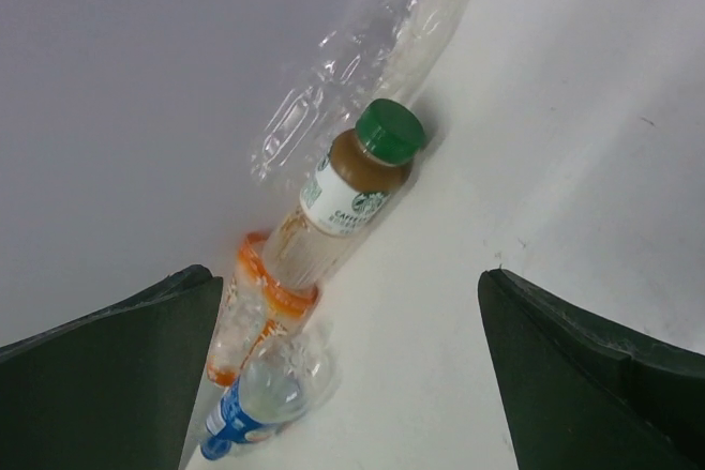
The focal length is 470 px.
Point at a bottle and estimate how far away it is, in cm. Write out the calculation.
Position in the image: (359, 175)
Edges: (314, 171), (369, 218)
Apparent span = sqrt((369 - 314)^2 + (218 - 171)^2) = 72 px
Actual span: about 4.8 cm
Distance from the camera = focal length * actual span / apparent span = 470 * 4.8 / 72 = 31.3 cm
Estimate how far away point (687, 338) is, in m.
0.175
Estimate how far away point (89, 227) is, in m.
0.341
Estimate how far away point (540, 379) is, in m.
0.102
